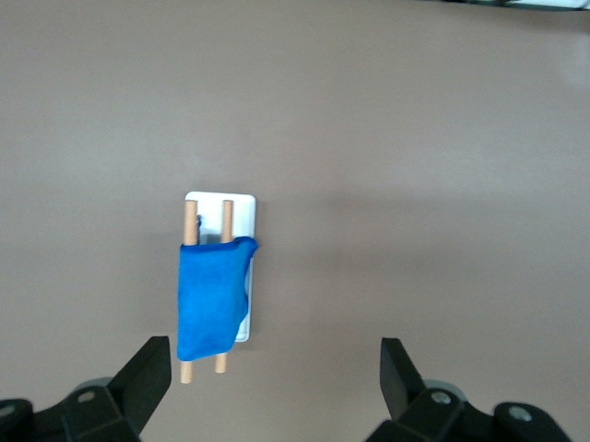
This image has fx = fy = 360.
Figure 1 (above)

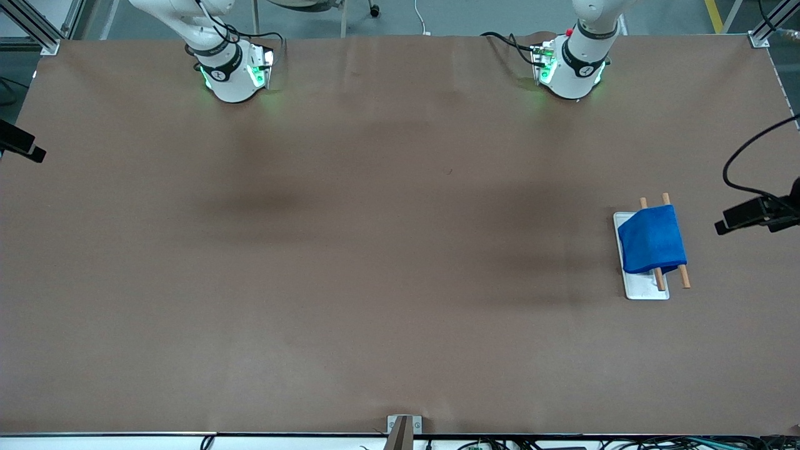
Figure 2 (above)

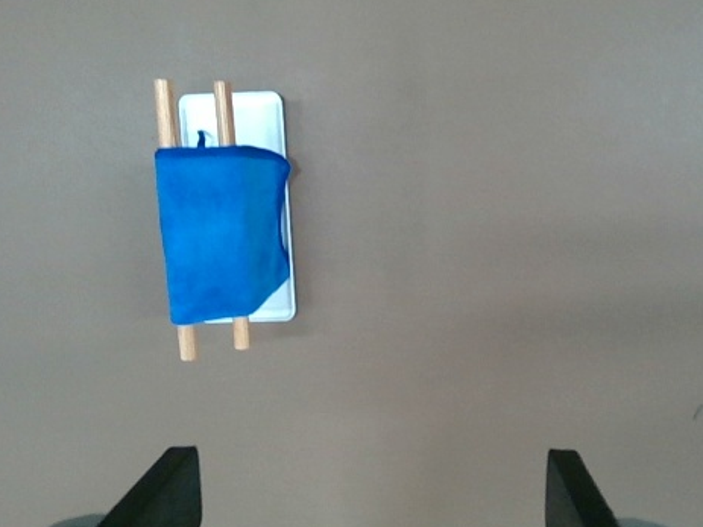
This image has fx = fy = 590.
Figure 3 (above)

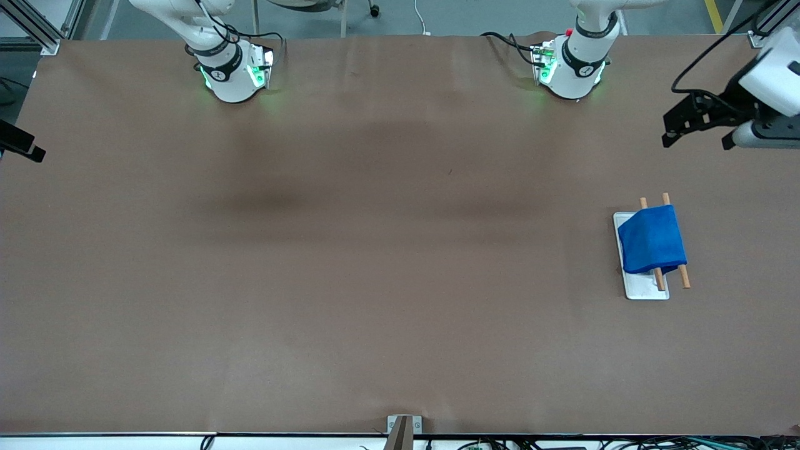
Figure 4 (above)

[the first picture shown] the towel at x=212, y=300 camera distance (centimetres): 46
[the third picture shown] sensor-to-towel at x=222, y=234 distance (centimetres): 53
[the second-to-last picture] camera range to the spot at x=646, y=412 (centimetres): 63
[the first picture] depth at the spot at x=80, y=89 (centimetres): 53
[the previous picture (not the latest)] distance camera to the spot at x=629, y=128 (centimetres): 59
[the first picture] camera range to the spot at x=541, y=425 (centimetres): 9
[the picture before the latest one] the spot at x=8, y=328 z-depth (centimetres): 69
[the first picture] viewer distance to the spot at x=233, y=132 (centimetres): 55
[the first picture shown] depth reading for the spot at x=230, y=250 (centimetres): 47
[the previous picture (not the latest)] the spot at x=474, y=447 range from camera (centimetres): 66
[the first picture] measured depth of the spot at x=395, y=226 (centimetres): 59
